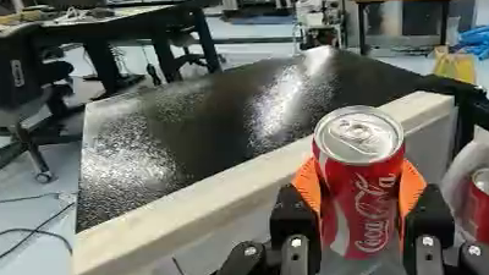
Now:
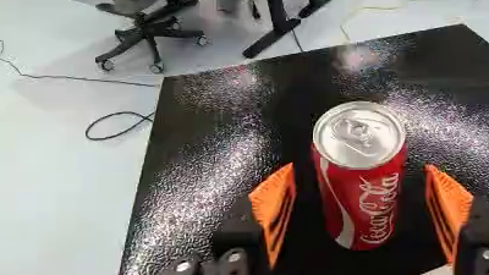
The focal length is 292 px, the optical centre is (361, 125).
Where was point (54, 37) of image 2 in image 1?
out of view
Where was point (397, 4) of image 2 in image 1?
hidden
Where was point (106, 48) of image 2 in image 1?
out of view
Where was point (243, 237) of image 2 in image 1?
on the gripper
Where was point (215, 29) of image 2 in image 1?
hidden
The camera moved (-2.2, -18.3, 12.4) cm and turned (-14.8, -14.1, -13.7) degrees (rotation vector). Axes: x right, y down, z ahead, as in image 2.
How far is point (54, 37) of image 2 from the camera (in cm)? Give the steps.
In image 1: out of view, so can't triangulate
Depth: about 215.2 cm
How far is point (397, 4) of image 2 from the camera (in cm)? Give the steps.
In image 1: hidden, so can't triangulate
Depth: about 257.9 cm
